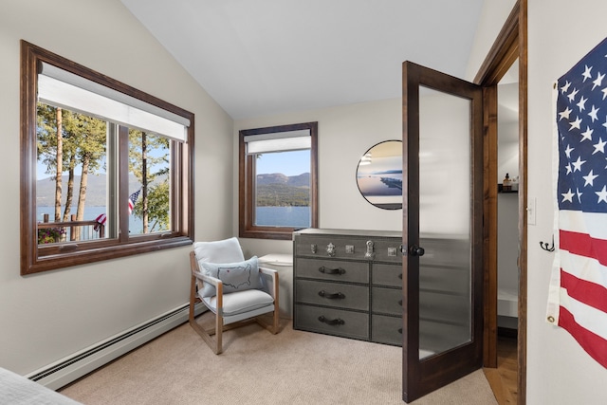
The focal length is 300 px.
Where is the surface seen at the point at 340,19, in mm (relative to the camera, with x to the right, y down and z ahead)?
(289, -1449, 2381)

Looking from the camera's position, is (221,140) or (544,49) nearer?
(544,49)

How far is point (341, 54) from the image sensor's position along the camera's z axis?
2727 mm

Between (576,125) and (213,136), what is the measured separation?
128 inches

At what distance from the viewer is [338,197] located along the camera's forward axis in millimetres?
3400

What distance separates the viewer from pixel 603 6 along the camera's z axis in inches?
32.7

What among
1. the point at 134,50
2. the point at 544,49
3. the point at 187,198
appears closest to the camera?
the point at 544,49

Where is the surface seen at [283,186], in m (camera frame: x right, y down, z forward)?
(-0.25, -0.20, 3.76)

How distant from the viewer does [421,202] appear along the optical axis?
194 centimetres

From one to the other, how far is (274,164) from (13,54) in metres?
2.45

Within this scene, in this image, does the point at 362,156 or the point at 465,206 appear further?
the point at 362,156

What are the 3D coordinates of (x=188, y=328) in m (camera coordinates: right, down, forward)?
(-1.11, 1.21, 2.89)

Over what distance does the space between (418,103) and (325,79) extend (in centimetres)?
139

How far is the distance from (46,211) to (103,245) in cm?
45

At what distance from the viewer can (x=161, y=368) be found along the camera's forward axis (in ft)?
7.23

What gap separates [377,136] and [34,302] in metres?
3.11

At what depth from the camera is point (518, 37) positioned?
1586 millimetres

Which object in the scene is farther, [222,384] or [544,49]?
[222,384]

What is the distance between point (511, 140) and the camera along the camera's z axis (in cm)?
277

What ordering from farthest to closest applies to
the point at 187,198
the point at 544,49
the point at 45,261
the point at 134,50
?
the point at 187,198
the point at 134,50
the point at 45,261
the point at 544,49

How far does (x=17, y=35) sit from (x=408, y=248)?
267 centimetres

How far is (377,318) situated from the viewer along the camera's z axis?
8.50ft

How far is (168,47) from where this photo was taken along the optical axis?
2812mm
